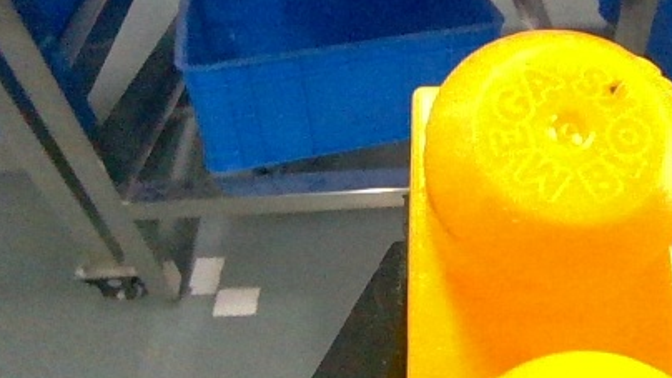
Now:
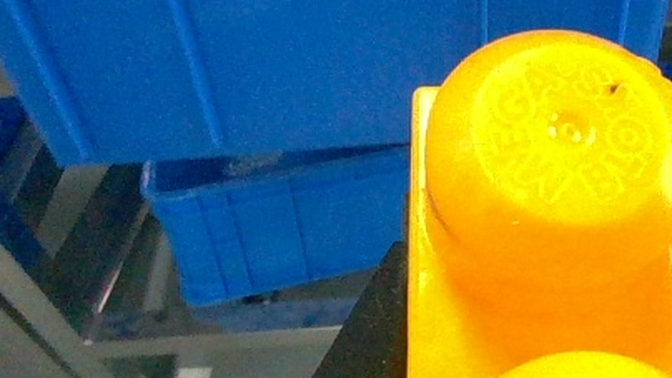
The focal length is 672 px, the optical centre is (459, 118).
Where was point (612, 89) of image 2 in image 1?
moved
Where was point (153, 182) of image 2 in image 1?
[185, 56]
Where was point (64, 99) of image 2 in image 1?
out of view
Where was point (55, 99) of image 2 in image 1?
out of view
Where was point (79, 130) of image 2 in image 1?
out of view
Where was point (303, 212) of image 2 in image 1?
[310, 91]
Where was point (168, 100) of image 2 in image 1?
out of view
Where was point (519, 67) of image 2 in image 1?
moved
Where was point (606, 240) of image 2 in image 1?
on the gripper
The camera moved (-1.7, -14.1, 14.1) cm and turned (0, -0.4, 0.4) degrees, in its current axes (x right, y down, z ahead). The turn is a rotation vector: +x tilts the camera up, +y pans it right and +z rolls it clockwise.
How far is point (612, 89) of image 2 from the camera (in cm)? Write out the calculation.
Match in image 1: it moved, so can't triangulate
Estimated depth ≈ 6.8 cm
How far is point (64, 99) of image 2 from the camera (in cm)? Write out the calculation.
Match in image 1: out of view, so can't triangulate
Estimated depth ≈ 32.6 cm
